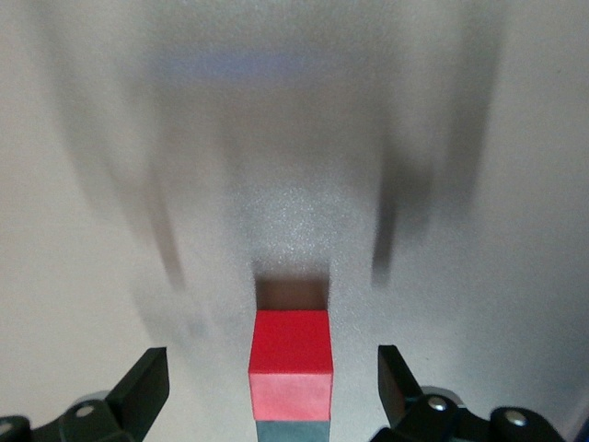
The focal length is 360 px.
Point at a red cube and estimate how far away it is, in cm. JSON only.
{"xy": [291, 364], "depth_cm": 14.9}
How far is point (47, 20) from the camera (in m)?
0.113
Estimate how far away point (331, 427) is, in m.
0.225
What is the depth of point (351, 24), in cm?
11.3
